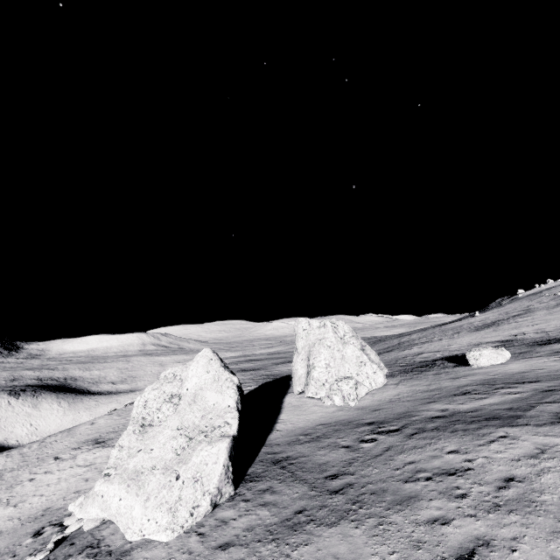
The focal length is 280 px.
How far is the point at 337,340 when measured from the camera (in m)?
20.2

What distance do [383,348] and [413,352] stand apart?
11997 millimetres

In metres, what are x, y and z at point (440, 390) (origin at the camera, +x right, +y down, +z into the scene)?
(9.25, 6.37, 16.12)

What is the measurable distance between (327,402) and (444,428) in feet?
28.9

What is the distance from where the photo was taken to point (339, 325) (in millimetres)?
21594

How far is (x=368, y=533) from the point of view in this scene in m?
7.02

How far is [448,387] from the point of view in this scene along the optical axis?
53.6ft

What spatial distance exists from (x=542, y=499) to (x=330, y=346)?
1321 centimetres

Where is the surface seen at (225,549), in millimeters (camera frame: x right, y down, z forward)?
(-1537, 7588, 7871)

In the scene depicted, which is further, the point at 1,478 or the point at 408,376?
the point at 1,478

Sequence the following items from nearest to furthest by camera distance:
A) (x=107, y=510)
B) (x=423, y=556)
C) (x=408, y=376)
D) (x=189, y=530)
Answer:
1. (x=423, y=556)
2. (x=189, y=530)
3. (x=107, y=510)
4. (x=408, y=376)

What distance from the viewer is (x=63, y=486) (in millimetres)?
19469

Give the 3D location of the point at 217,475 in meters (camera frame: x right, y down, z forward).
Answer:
(-2.29, 7.16, 10.25)

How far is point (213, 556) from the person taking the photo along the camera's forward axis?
7750 mm

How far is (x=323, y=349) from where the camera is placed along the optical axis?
19453mm

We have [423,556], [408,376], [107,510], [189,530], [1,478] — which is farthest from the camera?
[1,478]

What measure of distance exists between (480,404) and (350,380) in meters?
7.07

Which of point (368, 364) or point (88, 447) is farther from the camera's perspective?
point (88, 447)

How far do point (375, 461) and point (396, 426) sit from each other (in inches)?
116

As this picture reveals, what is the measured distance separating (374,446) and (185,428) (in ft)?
26.6

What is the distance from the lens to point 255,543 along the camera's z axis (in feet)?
25.5

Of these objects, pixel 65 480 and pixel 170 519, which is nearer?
pixel 170 519

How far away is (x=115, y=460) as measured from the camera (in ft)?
36.9
